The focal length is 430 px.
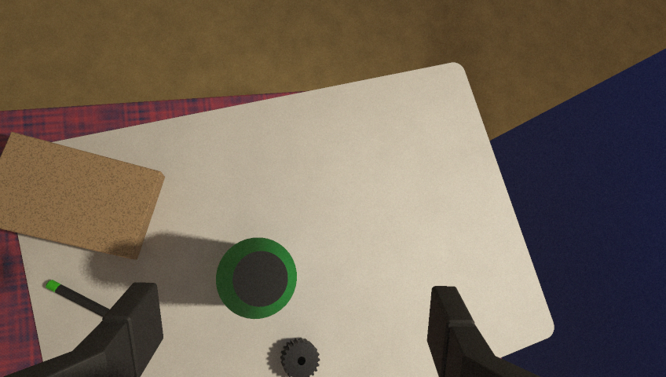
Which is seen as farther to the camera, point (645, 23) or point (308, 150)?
point (645, 23)

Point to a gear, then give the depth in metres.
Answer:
(302,364), 0.364 metres

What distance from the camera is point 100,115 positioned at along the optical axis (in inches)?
15.24

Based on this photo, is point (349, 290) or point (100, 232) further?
point (349, 290)

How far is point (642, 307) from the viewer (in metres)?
0.58

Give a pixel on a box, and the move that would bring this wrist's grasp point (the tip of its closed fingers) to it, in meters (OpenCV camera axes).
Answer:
(76,196), offset (-0.198, -0.029, 0.225)

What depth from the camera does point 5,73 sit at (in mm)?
1062

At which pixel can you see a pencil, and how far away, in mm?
(76, 298), 348 mm

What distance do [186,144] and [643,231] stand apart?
0.58m

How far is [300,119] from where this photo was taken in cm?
42.5

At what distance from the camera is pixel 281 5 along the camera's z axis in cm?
125.6

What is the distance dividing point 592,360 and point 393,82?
1.842 ft

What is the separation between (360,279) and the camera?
0.41 meters

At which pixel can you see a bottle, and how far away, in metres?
(256, 278), 0.233 metres

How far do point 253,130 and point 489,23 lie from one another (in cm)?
125.2

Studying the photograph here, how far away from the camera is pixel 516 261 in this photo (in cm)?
44.6

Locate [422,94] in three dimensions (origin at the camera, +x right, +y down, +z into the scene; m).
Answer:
(0.097, -0.101, 0.460)

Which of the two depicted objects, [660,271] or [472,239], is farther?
[660,271]

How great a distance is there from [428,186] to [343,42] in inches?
37.18

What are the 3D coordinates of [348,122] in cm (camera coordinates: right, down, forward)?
(1.6, -6.8, 43.5)

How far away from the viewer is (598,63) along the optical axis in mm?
1468
